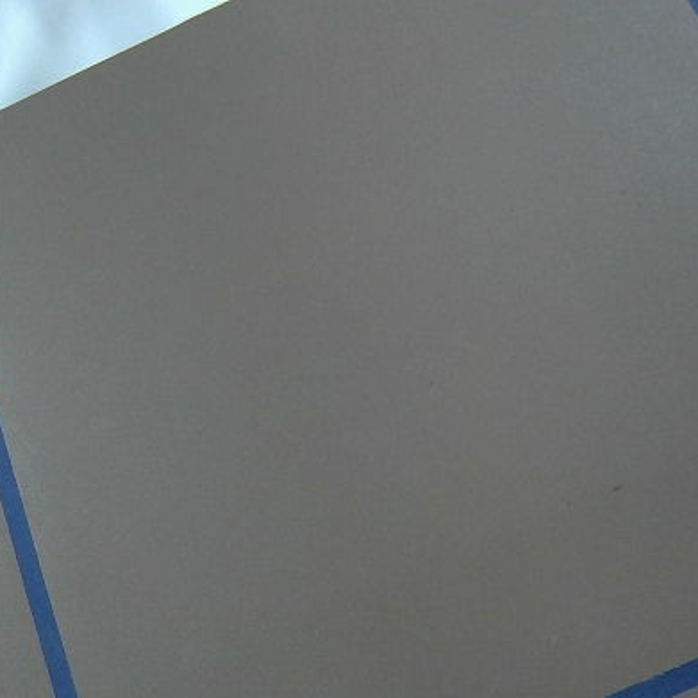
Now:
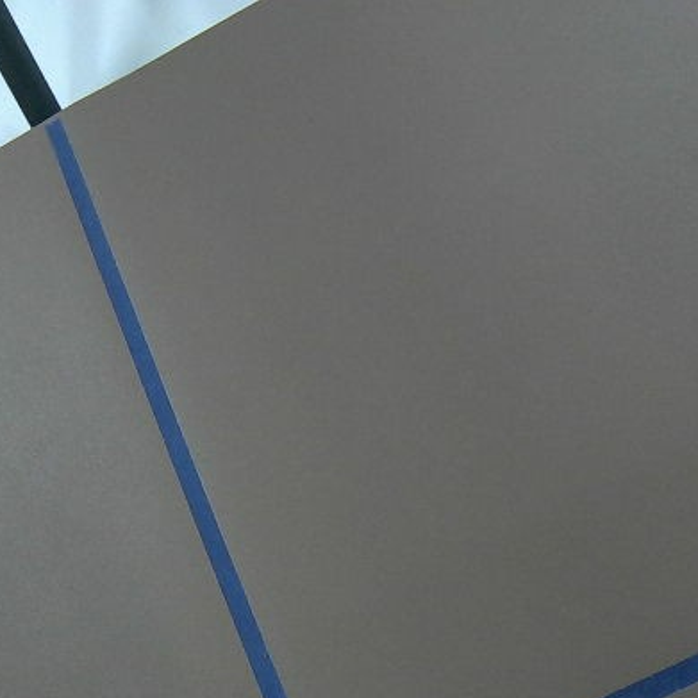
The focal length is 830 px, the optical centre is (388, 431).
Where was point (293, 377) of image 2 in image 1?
[134, 430]
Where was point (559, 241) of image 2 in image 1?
[408, 310]
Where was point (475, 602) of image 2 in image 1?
[295, 674]
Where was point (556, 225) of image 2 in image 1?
[406, 293]
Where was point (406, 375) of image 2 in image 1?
[246, 435]
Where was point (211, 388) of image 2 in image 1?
[50, 436]
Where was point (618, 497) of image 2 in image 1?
[444, 572]
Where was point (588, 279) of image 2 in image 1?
[432, 349]
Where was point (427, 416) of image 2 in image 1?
[264, 479]
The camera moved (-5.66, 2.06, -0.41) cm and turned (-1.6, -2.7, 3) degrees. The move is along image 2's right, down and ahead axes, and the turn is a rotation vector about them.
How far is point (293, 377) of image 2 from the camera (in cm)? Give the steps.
Same point in image 1: (134, 430)
Lens distortion: small
With the camera's turn undone = (134, 430) rotated by (1.6, 2.7, -3) degrees = (176, 419)
Disparity in x = 176 - 293 = -117 px
Pixels from centre = 176 - 388 = -212 px
Depth = (focal length * move right - pixels from centre * move ahead) / disparity = (830 * (-5.66) - (-212) * (-0.41)) / (-117) = (-4697.8 - 86.92) / (-117) = -4784.72 / (-117) = 40.9 cm
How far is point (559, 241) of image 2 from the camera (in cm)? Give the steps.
Same point in image 1: (408, 310)
Lens distortion: small
With the camera's turn undone = (408, 310) rotated by (1.6, 2.7, -3) degrees = (440, 284)
Disparity in x = 440 - 559 = -119 px
Pixels from centre = 440 - 388 = 52 px
Depth = (focal length * move right - pixels from centre * move ahead) / disparity = (830 * (-5.66) - 52 * (-0.41)) / (-119) = (-4697.8 - (-21.32)) / (-119) = -4676.48 / (-119) = 39.3 cm
